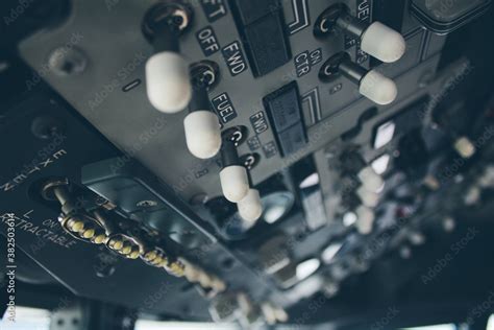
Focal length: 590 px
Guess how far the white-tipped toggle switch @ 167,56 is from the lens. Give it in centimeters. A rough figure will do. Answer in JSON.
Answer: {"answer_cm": 15}
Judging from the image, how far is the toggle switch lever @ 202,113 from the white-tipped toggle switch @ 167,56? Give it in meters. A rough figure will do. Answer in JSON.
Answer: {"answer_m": 0.02}
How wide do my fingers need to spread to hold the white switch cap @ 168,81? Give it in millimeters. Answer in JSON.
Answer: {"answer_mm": 11}
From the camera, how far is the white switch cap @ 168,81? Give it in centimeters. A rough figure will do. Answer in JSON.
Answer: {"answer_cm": 14}
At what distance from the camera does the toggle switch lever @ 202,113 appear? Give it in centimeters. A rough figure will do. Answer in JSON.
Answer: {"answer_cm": 17}
